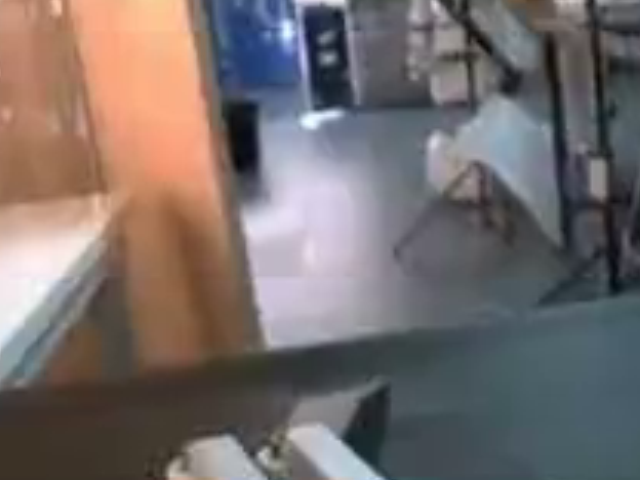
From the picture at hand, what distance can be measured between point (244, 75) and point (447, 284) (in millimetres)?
3577

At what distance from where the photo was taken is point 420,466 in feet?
1.670

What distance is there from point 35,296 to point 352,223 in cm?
335.3

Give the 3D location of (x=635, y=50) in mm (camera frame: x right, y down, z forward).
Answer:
(797, -479, 2466)

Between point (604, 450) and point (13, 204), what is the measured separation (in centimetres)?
95.4

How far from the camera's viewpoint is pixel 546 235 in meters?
3.508

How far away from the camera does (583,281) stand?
301.5 cm

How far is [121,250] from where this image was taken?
1.225 m

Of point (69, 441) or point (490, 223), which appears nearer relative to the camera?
point (69, 441)

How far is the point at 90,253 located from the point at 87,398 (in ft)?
1.339

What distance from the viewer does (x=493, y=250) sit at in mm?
3589

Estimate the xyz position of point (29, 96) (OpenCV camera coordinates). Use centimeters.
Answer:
(-36.4, -18.7, 139.6)

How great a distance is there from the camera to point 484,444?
515 mm

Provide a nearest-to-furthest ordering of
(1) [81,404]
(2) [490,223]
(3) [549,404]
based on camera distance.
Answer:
1. (3) [549,404]
2. (1) [81,404]
3. (2) [490,223]

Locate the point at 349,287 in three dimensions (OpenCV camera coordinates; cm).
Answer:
(11.0, 15.6, 346.6)

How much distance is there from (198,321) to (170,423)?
617 millimetres

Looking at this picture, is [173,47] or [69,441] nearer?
[69,441]

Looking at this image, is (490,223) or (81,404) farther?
(490,223)

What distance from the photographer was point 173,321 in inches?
49.36

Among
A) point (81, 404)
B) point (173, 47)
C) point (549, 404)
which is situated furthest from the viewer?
point (173, 47)

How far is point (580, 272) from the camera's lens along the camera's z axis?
308.8 cm

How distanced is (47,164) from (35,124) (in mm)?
54

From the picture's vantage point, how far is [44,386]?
69.2 cm
